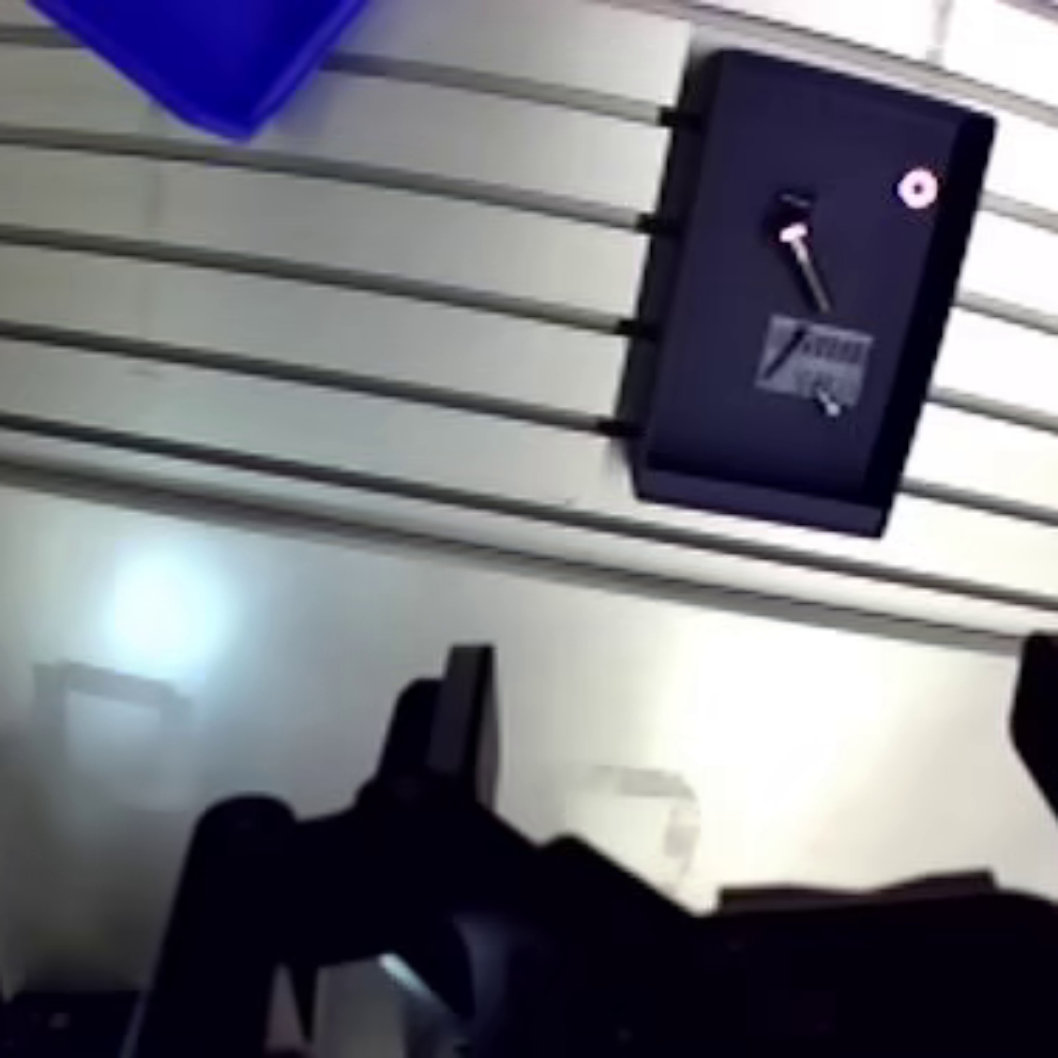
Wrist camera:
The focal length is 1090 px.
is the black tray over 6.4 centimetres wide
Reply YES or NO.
YES
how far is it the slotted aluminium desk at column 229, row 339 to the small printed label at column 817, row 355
27.9 centimetres
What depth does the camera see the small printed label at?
49.3 centimetres
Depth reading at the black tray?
50.2 centimetres
